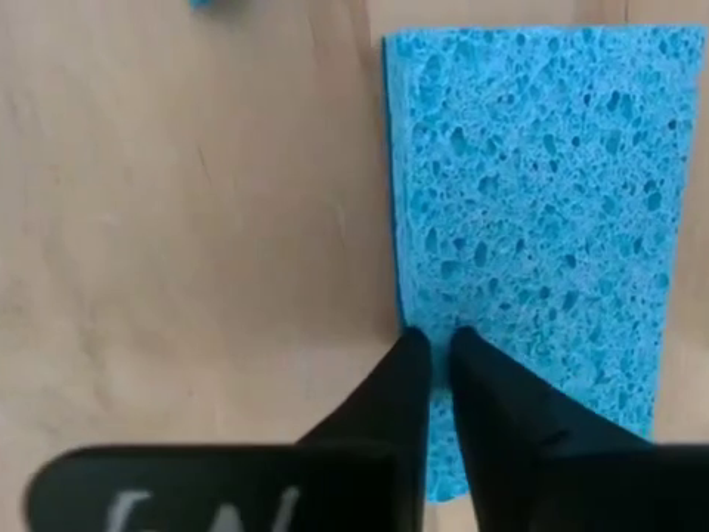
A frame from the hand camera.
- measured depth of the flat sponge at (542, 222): 10.3 cm.
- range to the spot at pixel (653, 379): 11.9 cm.
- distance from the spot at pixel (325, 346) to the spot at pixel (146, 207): 4.9 cm.
